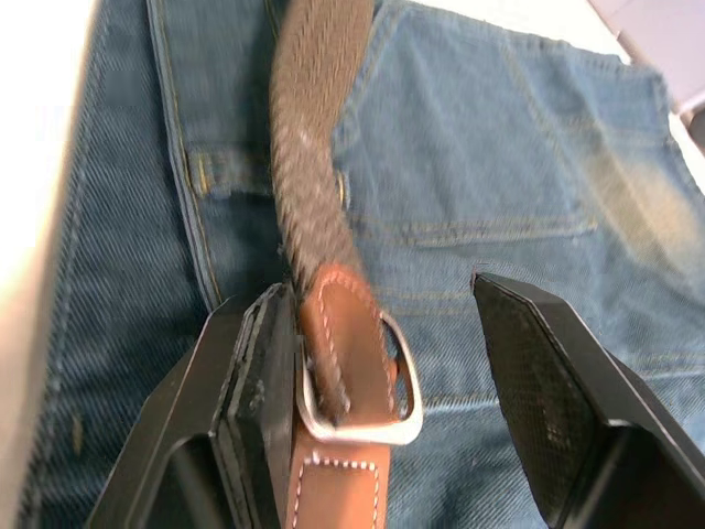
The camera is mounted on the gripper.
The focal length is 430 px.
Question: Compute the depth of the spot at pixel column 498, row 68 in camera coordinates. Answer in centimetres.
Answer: 26.8 centimetres

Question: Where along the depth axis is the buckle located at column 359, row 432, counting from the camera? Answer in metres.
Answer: 0.088 metres

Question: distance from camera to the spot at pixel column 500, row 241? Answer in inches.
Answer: 7.6 inches

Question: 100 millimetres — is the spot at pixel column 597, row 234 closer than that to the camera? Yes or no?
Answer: no

